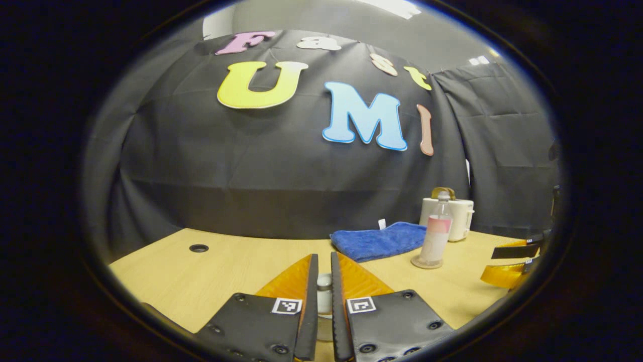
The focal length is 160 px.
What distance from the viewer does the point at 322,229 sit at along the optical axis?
554 mm

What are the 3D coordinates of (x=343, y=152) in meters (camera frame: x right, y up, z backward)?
(0.079, 0.131, -0.557)

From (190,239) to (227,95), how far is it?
1.967 feet

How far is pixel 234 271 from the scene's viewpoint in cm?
27.1

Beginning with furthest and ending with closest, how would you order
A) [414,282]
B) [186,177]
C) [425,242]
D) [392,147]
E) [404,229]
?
[392,147], [404,229], [186,177], [425,242], [414,282]

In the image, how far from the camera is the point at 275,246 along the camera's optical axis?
0.465m

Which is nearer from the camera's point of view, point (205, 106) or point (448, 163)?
point (205, 106)

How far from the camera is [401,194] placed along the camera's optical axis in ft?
2.007

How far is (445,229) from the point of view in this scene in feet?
0.892

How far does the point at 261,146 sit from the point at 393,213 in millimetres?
583

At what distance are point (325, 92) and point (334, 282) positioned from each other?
0.677 metres

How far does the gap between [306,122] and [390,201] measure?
1.553 ft

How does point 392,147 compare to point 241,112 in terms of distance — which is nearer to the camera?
point 241,112

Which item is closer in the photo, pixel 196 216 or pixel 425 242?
pixel 425 242

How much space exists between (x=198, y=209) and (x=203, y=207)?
0.027 metres

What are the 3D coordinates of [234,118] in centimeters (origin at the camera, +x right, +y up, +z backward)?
(-30.8, 26.6, -45.8)

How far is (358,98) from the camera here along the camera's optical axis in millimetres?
568

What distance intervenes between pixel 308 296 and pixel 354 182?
20.35 inches

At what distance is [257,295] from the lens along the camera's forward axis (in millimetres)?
68

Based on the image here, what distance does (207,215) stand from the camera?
453 mm

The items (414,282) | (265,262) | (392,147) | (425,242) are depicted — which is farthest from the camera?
(392,147)

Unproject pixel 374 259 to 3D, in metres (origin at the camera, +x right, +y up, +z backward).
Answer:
(0.144, -0.230, -0.377)

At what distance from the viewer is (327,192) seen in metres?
0.545
